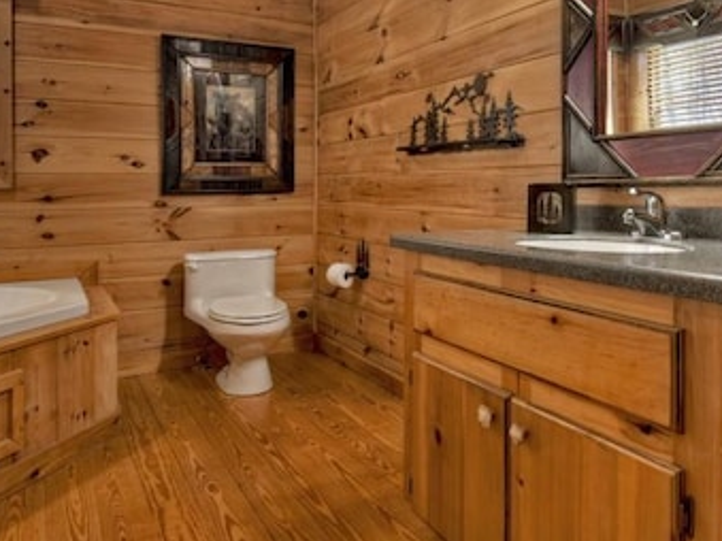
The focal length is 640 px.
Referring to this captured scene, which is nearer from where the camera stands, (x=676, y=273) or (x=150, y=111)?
(x=676, y=273)

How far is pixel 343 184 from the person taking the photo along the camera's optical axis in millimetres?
3519

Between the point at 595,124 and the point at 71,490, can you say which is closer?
the point at 595,124

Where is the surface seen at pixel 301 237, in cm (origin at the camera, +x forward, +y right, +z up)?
(385, -34, 21)

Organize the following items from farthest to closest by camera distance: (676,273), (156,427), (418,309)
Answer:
(156,427), (418,309), (676,273)

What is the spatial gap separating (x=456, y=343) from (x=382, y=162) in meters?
1.66

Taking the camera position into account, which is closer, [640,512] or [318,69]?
[640,512]

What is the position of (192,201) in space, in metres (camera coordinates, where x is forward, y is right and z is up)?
(3.59, -0.91, 0.39)

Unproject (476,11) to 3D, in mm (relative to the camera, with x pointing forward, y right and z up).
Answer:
(2384, 448, 1004)

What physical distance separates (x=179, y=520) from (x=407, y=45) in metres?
2.07

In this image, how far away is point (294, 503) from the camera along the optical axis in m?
2.09

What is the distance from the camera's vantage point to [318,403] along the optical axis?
118 inches

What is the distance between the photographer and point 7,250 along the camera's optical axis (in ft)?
10.7

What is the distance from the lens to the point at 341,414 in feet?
9.34

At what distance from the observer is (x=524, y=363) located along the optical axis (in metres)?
1.38

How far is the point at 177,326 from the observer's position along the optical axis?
364cm

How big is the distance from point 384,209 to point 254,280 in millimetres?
837

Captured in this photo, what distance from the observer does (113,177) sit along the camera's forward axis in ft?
11.2

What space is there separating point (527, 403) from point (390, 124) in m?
1.91

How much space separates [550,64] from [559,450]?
1295 mm

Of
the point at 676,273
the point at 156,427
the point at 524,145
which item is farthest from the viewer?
the point at 156,427

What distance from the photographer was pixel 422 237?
175cm

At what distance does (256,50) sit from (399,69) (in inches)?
42.3
